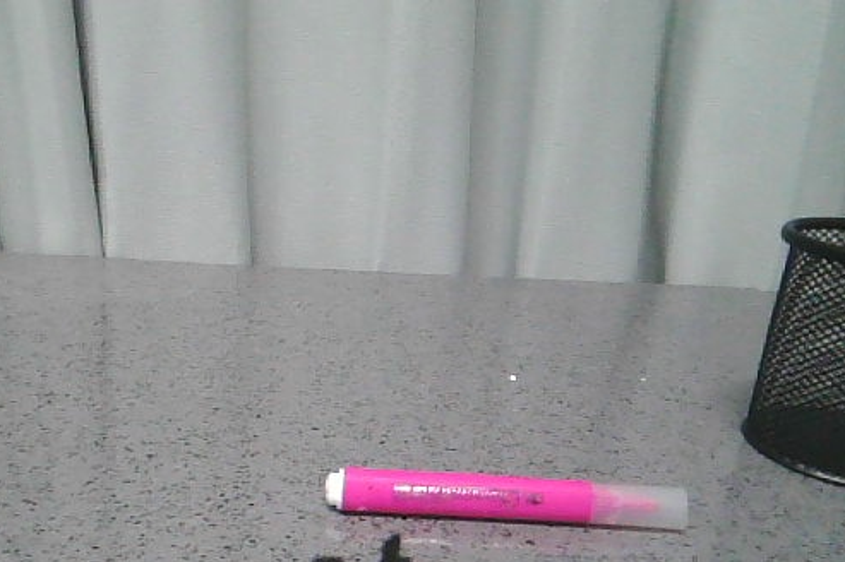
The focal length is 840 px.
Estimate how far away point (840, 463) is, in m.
0.354
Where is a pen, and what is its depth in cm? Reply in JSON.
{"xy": [357, 489], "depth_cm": 30.7}
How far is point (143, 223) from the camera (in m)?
0.607
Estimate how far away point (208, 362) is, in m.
0.443
